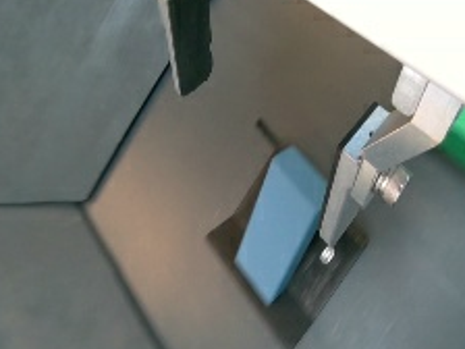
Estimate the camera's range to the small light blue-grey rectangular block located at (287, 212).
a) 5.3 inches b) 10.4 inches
b
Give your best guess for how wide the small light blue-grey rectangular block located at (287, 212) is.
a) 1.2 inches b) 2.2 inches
b
